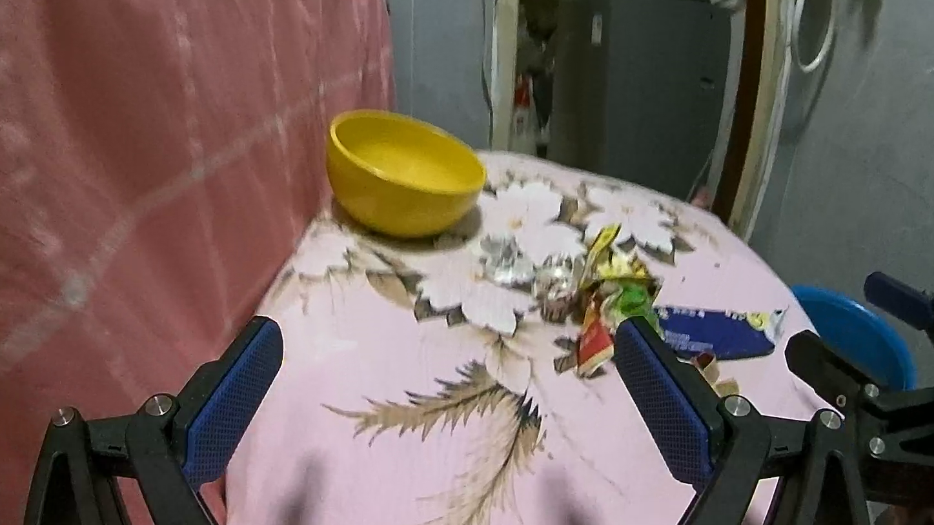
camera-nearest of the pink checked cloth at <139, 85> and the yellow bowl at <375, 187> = pink checked cloth
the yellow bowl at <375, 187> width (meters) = 0.122
